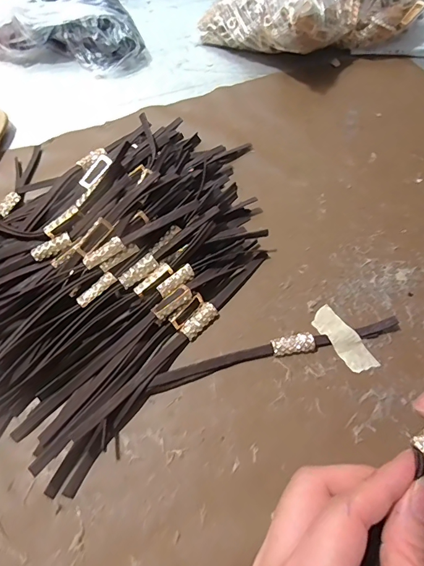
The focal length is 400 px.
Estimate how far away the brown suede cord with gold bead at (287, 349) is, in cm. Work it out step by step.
Opposite edges: (150, 383), (397, 319)
Physical size ≈ 21.3 cm
Apparent size = √((397 - 150)² + (383 - 319)²) = 255 px
Depth = focal length × physical size / apparent size = 400 × 21.3 / 255 = 33.4 cm
